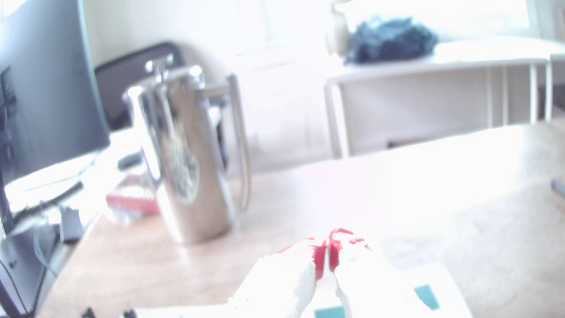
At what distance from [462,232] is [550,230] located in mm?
123

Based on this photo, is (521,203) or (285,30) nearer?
(521,203)

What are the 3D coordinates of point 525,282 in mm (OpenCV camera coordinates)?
(222, 113, 266)

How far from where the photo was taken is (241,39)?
1.12 metres

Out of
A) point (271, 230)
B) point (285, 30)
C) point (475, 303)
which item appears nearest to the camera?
point (475, 303)

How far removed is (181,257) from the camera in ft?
1.38

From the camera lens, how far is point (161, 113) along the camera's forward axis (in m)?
0.37

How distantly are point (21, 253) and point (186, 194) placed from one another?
0.41 metres

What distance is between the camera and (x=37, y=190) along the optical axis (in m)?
0.77

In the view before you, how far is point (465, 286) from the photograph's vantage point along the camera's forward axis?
29.2 cm

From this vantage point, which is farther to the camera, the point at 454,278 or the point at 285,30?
the point at 285,30

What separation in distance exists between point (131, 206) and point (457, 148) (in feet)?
1.84

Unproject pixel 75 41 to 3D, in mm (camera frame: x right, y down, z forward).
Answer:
(-383, -217, 478)

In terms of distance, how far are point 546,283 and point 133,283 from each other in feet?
1.51

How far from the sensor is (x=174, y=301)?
34.3cm

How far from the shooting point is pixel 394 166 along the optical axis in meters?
0.56

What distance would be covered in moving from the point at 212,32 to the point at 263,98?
28.9 centimetres

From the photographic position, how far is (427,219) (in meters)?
0.41

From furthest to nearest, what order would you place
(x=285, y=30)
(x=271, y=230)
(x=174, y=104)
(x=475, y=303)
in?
(x=285, y=30)
(x=271, y=230)
(x=174, y=104)
(x=475, y=303)

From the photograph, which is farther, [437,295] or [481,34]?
[481,34]

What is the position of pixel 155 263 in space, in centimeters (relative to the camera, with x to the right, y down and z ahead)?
(-17.9, 12.3, 41.5)

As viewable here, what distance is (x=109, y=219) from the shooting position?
55.1 centimetres

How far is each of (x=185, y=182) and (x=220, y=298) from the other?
0.15m
